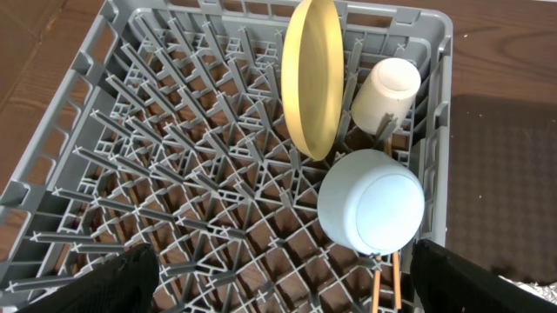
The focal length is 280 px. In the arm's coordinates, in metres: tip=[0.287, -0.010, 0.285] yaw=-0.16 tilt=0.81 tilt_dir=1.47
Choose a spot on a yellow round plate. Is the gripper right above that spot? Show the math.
Yellow round plate: at (312, 75)
Where the gripper would land: (291, 258)
Gap right in the image ≈ 0.026 m
Gap up in the image ≈ 0.210 m
Image right, in the arm's axes = (cos(yaw), sin(yaw)) = (cos(-0.16), sin(-0.16)) = (0.987, -0.159)
Image up, in the arm's axes = (-sin(yaw), cos(yaw)) = (0.159, 0.987)
Move = gap right × image right + gap up × image up = 0.026 × (0.987, -0.159) + 0.210 × (0.159, 0.987) = (0.059, 0.203) m
Target = tip + move = (0.287, -0.010) + (0.059, 0.203) = (0.346, 0.193) m
Distance to move = √(0.059² + 0.203²) = 0.211 m
Lined up (within 0.02 m)? 0.211 ≥ 0.02, so no
